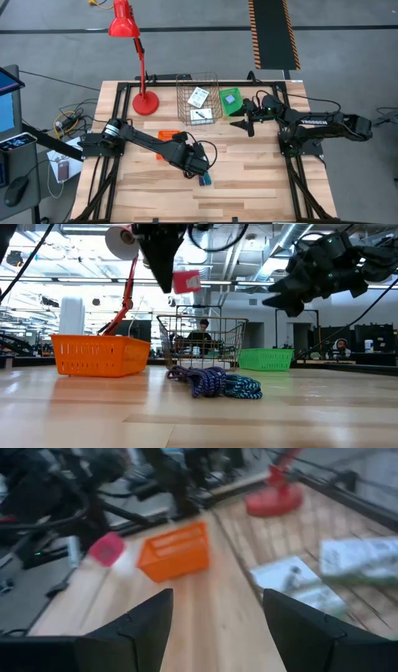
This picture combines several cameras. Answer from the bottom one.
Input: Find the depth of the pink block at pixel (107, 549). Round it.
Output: 26 cm.
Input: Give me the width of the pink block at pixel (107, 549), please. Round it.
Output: 4 cm.
